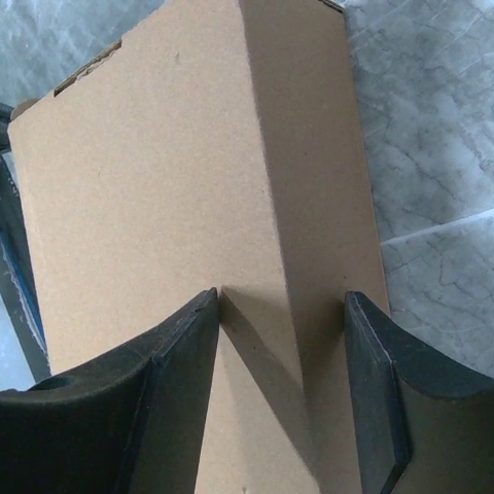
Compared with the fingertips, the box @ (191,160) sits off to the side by 3.0 centimeters to the left.
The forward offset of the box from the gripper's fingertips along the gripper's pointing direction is 3.2 centimeters.
